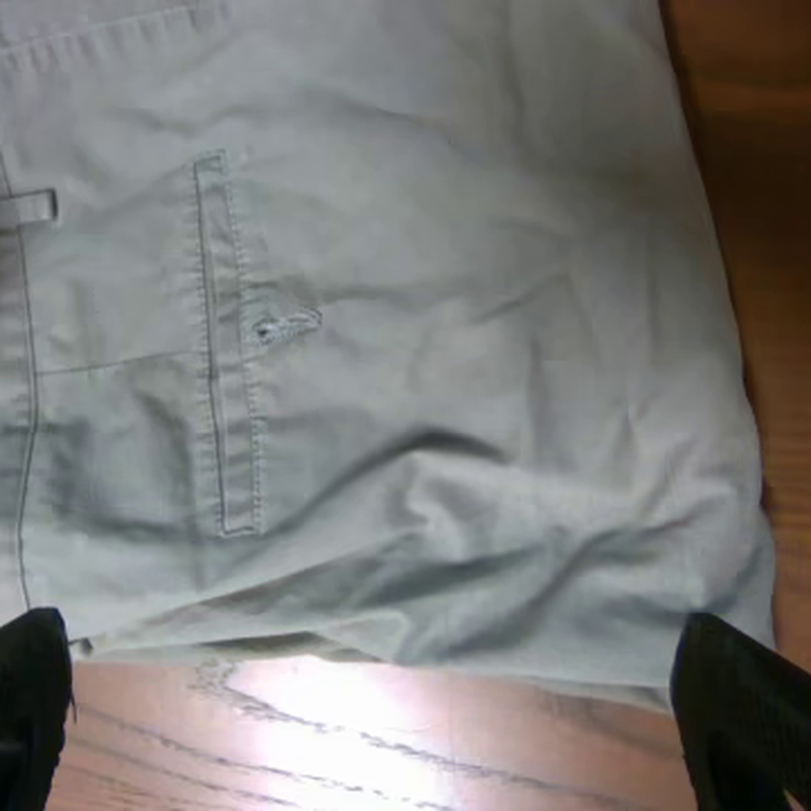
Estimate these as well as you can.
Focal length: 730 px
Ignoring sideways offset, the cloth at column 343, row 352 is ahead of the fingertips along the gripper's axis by 178 millimetres.
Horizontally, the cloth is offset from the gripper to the left.
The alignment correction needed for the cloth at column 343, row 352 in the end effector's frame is 11 millimetres left and 23 millimetres down.
